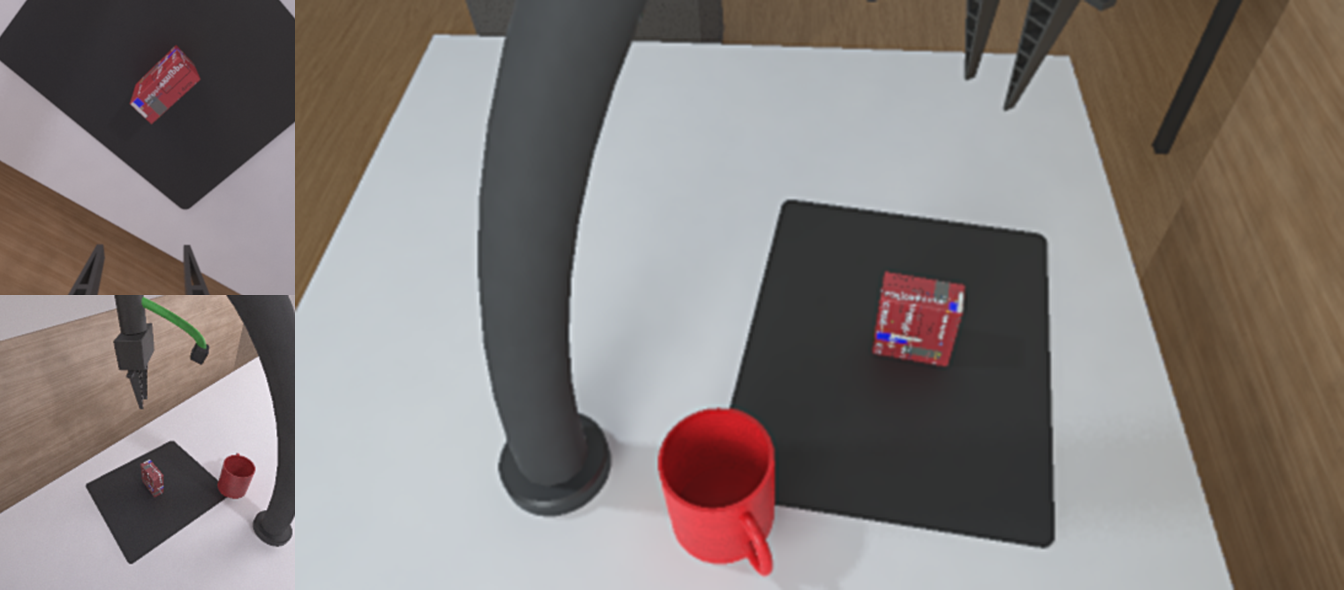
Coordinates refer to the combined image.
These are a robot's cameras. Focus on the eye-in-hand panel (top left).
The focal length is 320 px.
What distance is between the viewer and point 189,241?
537 mm

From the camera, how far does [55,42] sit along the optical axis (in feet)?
1.32

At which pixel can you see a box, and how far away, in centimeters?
(164,85), 33.6 centimeters

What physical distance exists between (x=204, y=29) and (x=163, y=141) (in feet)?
0.53

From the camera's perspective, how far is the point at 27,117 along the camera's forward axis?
17.87 inches

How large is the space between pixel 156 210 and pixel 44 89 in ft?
0.81

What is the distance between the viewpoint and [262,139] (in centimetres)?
44.8

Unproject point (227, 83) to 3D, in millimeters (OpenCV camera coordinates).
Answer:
(105, -84, 416)

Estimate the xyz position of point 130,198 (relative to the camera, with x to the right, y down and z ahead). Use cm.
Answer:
(-2.6, 7.8, 50.5)

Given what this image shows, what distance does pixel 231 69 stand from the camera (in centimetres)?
40.7

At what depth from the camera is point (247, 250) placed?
540mm

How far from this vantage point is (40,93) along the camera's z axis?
43.8cm

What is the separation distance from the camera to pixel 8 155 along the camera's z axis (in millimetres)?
482
